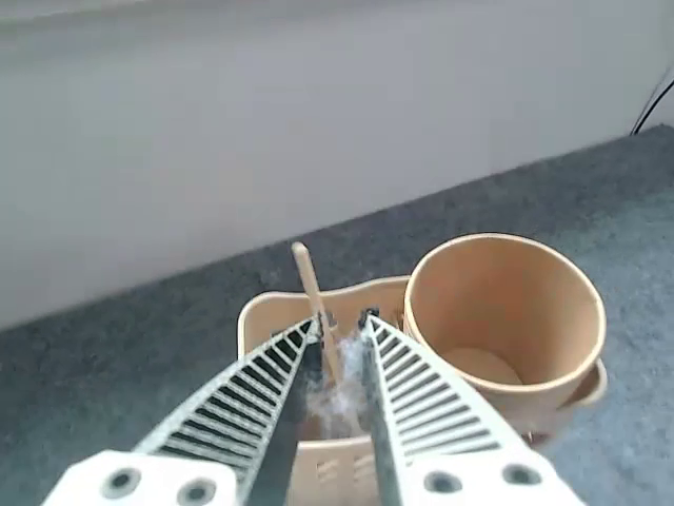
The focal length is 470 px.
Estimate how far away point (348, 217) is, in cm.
49.3
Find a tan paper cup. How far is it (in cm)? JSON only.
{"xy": [501, 306], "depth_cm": 22.9}
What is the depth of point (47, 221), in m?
0.360
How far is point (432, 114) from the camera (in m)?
0.445
